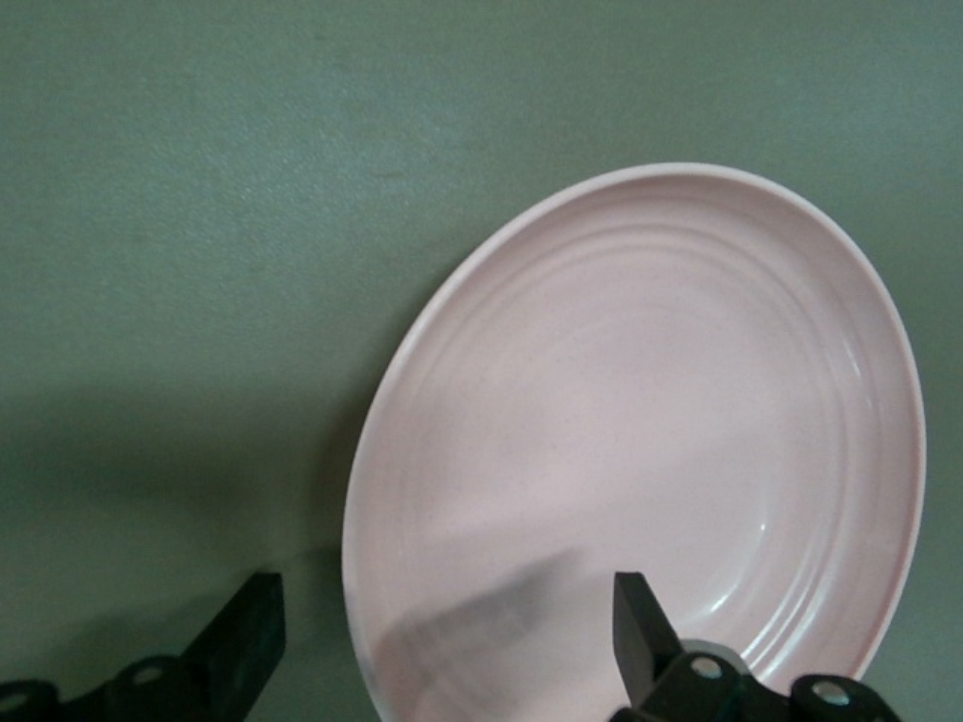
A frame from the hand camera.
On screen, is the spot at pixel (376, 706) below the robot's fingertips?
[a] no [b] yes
b
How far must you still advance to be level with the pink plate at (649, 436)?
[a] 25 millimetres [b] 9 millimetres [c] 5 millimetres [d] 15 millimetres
a
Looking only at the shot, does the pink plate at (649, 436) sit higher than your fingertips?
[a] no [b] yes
b
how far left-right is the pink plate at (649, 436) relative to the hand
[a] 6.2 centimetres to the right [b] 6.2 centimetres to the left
a
